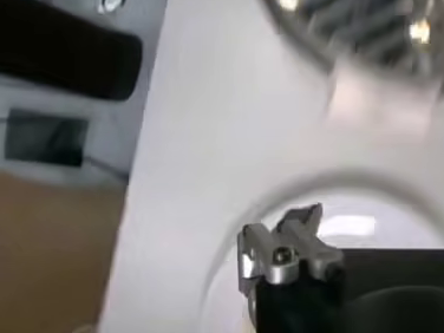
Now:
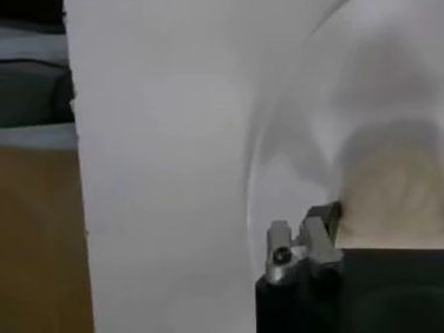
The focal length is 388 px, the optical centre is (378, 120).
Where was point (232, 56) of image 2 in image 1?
[216, 209]
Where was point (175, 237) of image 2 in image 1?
[155, 306]
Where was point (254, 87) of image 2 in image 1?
[224, 229]
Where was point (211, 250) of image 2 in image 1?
[174, 318]
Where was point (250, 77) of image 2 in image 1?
[223, 223]
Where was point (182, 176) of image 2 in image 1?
[169, 271]
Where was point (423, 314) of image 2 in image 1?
on the gripper
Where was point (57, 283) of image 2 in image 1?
out of view
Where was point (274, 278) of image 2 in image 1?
on the gripper
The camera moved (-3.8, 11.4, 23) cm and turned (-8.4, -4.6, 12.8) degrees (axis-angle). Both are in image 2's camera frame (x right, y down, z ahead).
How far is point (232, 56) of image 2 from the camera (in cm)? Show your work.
In image 1: (216, 209)
Lens distortion: small
Corrected for the turn = (216, 209) rotated by (8.4, 4.6, -12.8) degrees = (271, 178)
Parallax in y = 178 - 56 = 122 px
Pixels from centre = 178 - 120 = 58 px
Depth = (focal length * move down - pixels from centre * move ahead) / parallax = (388 * 11.4 - 58 * 23) / 122 = (4423.2 - 1334) / 122 = 3089.2 / 122 = 25.3 cm
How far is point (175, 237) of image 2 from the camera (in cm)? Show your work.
In image 1: (155, 306)
Lens distortion: small
Corrected for the turn = (155, 306) rotated by (8.4, 4.6, -12.8) degrees = (242, 272)
Parallax in x = 242 - 175 = 67 px
Pixels from centre = 242 - 378 = -136 px
Depth = (focal length * move right - pixels from centre * move ahead) / parallax = (388 * (-3.8) - (-136) * 23) / 67 = (-1474.4 - (-3128)) / 67 = 1653.6 / 67 = 24.7 cm
